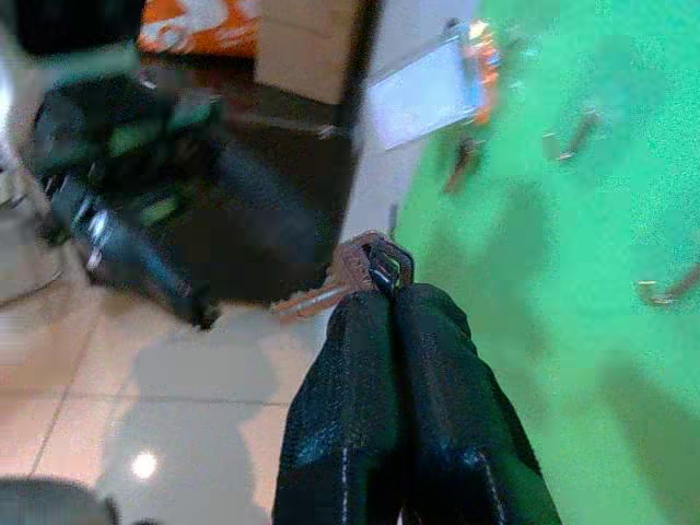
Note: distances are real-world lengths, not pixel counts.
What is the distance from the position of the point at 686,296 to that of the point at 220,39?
0.864 meters

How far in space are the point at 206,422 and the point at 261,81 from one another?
674mm

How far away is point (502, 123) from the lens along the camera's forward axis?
0.282 metres

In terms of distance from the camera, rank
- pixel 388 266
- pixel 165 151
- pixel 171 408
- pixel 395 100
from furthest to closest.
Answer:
pixel 171 408, pixel 395 100, pixel 165 151, pixel 388 266

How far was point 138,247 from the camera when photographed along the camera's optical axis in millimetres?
132

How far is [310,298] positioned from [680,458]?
13.6 centimetres

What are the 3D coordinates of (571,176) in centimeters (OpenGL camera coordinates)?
(10.9, 4.2, -21.2)

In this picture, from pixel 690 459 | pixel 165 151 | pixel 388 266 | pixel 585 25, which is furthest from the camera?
pixel 585 25

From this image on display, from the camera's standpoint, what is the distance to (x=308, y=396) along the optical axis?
0.221 ft

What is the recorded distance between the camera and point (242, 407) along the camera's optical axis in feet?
2.930

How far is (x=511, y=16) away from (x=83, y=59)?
25.3 cm

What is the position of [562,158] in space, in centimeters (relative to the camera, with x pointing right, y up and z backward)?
(10.9, 5.3, -22.0)

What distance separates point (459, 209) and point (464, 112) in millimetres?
72

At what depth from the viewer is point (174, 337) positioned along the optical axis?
979mm

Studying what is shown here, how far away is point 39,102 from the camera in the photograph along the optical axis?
163mm

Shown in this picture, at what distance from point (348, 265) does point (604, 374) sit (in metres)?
0.135

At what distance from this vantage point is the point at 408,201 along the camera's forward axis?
0.461 meters

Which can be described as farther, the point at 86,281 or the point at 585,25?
the point at 86,281

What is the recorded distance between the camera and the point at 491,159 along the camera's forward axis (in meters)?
0.293

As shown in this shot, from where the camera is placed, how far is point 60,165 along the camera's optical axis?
15.1 centimetres

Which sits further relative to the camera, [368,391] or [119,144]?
[119,144]

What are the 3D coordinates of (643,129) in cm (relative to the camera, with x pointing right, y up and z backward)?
(11.8, 5.3, -17.3)

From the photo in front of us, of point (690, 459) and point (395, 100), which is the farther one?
point (395, 100)
